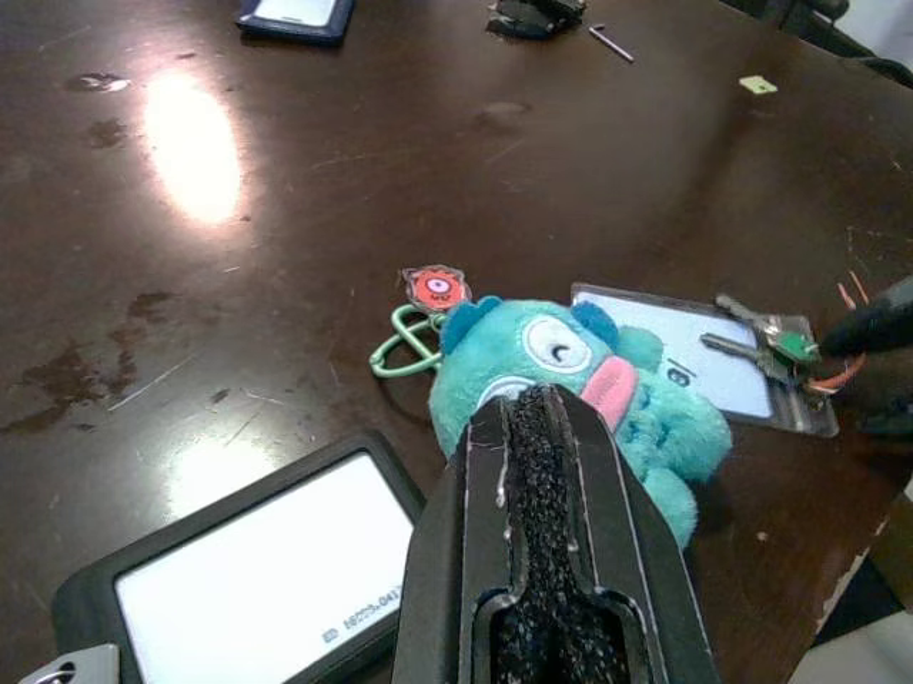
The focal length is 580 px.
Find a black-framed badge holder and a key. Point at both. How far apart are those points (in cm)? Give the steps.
Black-framed badge holder: pixel (788, 409), depth ≈ 23.1 cm
Key: pixel (762, 356), depth ≈ 24.2 cm
Offset in the image plane ≈ 2.2 cm
Depth offset = 24.2 - 23.1 = 1.1 cm
Distance = √(offset in the image plane² + depth offset²) = √(2.2² + 1.1²) = 2.5 cm
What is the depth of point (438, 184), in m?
0.297
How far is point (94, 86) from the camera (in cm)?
32.2
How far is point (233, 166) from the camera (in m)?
0.290
